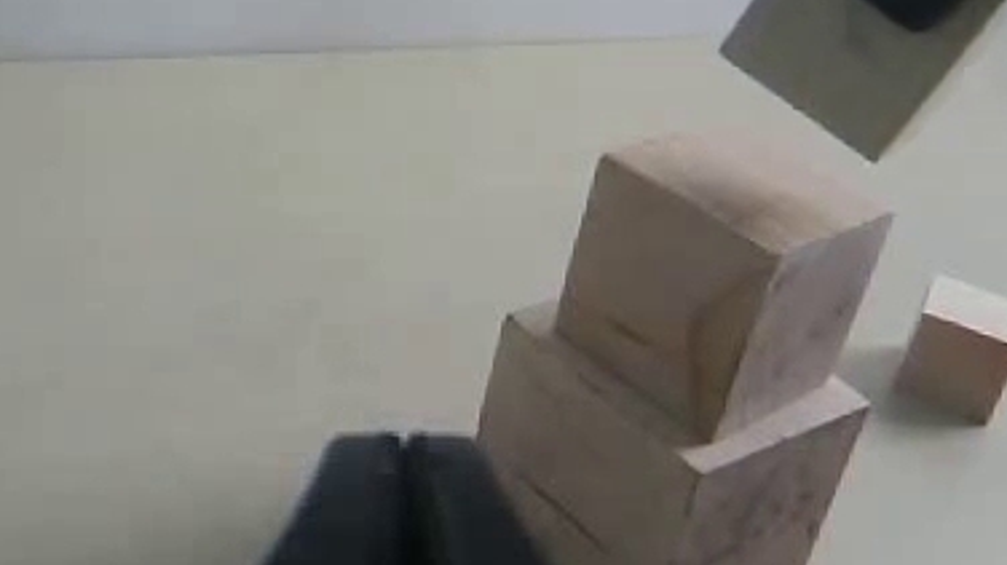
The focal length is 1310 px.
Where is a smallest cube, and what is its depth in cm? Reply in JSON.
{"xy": [970, 333], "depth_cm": 52.1}
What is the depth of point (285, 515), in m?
0.423
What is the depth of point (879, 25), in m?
0.318
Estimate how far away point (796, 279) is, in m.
0.351
